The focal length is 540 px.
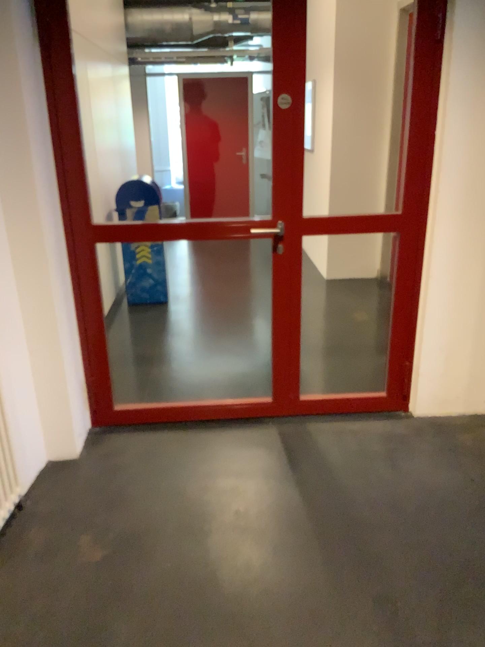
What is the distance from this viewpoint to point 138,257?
15.9ft

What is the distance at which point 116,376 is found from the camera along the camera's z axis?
3.47 m

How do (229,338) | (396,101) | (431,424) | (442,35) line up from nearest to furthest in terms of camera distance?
1. (442,35)
2. (396,101)
3. (431,424)
4. (229,338)

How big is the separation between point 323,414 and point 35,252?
5.53 feet

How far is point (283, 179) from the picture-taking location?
2555 millimetres

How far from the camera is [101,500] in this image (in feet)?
7.73

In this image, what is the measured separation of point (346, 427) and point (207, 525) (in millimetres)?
1002

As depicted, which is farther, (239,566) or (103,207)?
(103,207)

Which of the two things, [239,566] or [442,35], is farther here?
[442,35]

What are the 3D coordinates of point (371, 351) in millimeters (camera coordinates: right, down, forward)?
(905, 243, 3799)

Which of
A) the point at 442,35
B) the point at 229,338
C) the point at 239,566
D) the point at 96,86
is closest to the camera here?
the point at 239,566

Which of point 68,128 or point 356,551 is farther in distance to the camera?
point 68,128

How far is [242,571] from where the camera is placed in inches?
78.0

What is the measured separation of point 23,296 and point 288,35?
159 cm

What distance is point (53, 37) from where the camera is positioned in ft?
7.68

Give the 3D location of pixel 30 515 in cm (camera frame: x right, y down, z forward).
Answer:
(-88, 83, 228)

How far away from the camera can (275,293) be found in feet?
9.06

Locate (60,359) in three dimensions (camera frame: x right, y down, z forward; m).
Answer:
(-0.83, 0.20, 2.51)

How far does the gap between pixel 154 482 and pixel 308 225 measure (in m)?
1.41

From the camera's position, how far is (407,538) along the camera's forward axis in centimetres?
212

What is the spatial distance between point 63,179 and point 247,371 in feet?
5.54

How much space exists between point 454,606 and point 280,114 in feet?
6.77

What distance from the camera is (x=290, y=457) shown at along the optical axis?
263 centimetres
